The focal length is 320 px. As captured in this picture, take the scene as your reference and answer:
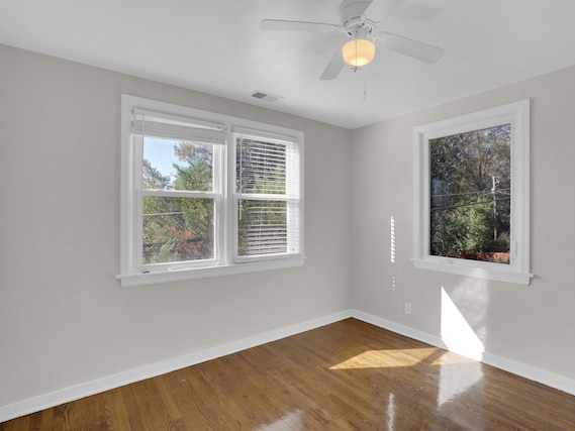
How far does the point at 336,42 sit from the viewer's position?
214cm

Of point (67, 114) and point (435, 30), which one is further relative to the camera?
point (67, 114)

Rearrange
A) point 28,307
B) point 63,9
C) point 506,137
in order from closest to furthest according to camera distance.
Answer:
point 63,9, point 28,307, point 506,137

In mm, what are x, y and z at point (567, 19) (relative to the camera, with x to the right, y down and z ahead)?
(1632, -1143, 1818)

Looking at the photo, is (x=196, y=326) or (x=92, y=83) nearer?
(x=92, y=83)

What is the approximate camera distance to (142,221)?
276 centimetres

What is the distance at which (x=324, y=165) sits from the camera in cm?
402

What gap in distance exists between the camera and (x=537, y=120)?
2596 millimetres

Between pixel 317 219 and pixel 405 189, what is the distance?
3.56ft

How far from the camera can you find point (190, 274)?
9.73ft

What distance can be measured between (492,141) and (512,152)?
23 centimetres

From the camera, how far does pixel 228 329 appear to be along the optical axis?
10.5 ft

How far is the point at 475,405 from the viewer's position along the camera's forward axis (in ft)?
7.44

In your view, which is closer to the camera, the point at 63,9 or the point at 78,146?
the point at 63,9

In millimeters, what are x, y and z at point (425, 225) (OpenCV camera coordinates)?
(1530, 111, 3498)

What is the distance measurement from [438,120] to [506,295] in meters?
1.82

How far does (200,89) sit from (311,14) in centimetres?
148

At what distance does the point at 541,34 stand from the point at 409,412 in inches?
104

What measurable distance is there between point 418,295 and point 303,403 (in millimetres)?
1827

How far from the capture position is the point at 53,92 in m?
2.40

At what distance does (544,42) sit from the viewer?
2.07m

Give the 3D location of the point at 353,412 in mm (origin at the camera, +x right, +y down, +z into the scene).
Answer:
(461, 1377, 2237)

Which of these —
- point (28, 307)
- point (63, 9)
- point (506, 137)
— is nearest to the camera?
point (63, 9)
